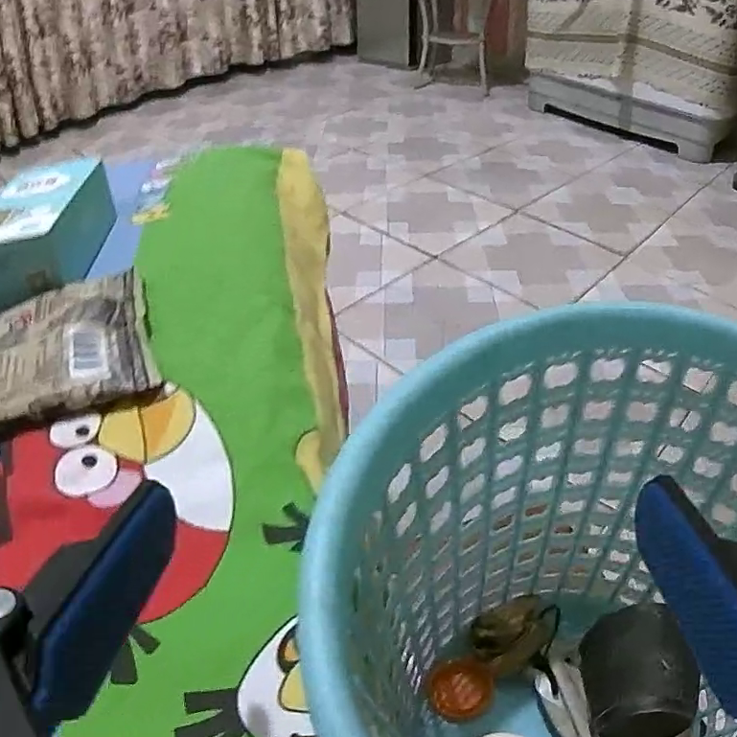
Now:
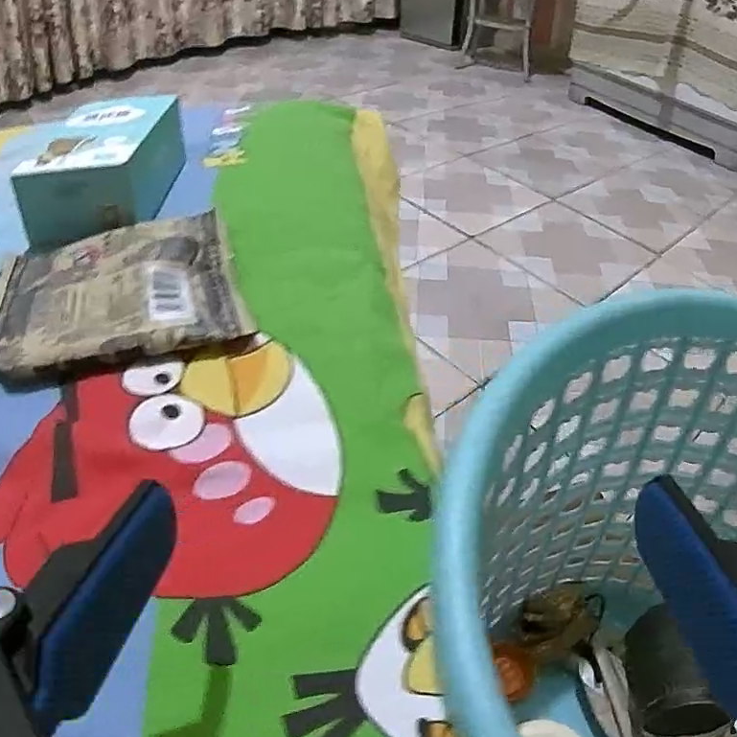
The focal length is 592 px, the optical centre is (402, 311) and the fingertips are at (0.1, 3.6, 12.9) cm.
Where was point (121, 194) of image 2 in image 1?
[46, 260]
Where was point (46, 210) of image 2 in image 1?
out of view
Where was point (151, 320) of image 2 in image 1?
[71, 378]
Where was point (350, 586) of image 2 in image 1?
[236, 612]
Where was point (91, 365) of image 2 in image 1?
[22, 423]
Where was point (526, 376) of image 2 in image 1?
[401, 407]
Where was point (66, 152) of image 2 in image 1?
out of view
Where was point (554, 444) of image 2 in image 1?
[459, 468]
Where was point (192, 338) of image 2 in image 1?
[106, 393]
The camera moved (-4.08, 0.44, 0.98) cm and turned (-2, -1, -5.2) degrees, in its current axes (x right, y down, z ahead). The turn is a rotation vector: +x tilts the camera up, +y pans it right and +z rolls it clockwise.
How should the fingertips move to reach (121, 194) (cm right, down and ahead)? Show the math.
Match in image 1: (46, 260)
Lens distortion: too large to triangulate
Depth ≈ 26.5 cm
Right of the camera ≈ -13.9 cm
Down from the camera ≈ -5.8 cm
From the fingertips = (right, down, depth) - fingertips = (-13.9, -5.8, 26.5) - (0.1, 3.6, 12.9) = (-14.0, -9.4, 13.6) cm
Would the fingertips close on that exact spot? no
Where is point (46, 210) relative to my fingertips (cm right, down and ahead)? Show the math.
Match in image 1: out of view, so can't triangulate
Depth ≈ 26.3 cm
Right of the camera ≈ -18.4 cm
Down from the camera ≈ -5.3 cm
From the fingertips = (right, down, depth) - fingertips = (-18.4, -5.3, 26.3) - (0.1, 3.6, 12.9) = (-18.5, -8.9, 13.4) cm
Would the fingertips close on that exact spot? no
